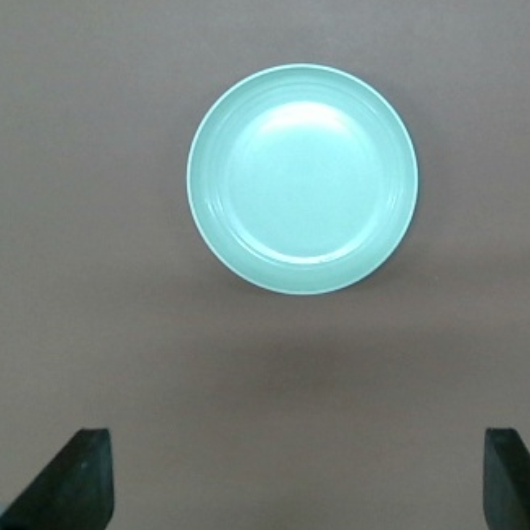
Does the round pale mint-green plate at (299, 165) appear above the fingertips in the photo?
yes
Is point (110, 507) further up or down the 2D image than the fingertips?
down
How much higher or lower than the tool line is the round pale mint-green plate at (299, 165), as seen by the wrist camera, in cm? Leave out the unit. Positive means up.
6.2
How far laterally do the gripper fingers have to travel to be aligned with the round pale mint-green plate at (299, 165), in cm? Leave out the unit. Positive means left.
2.5
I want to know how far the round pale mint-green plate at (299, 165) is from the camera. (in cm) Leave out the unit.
55.5
